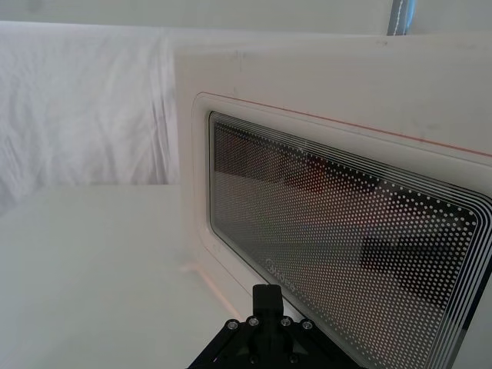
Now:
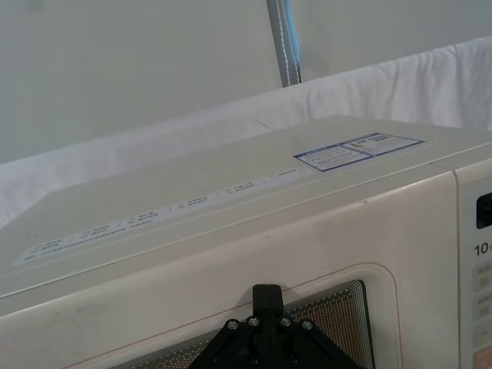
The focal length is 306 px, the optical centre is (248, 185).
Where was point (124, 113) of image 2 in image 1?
[250, 29]
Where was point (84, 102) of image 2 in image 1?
[222, 10]
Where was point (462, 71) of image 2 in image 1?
out of view
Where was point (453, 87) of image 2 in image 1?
out of view
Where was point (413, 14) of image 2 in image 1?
out of view
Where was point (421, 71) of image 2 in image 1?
out of view
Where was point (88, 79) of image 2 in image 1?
out of view
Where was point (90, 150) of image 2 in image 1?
[238, 37]
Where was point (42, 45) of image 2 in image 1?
out of view
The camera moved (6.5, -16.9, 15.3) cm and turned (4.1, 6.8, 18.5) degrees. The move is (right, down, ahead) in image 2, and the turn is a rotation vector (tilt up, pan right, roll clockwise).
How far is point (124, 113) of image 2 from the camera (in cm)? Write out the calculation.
In image 1: (250, 29)
Lens distortion: small
Without the rotation = (250, 29) rotated by (-4.1, -6.8, -18.5) degrees = (169, 66)
Shift in y = 66 - 113 = -47 px
Pixels from centre = 66 - 185 = -119 px
Depth = (focal length * move down - pixels from centre * move ahead) / shift = (306 * (-16.9) - (-119) * 15.3) / (-47) = (-5171.4 - (-1820.7)) / (-47) = -3350.7 / (-47) = 71.3 cm
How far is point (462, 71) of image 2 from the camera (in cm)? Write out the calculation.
In image 1: out of view, so can't triangulate
Depth: about 64.0 cm
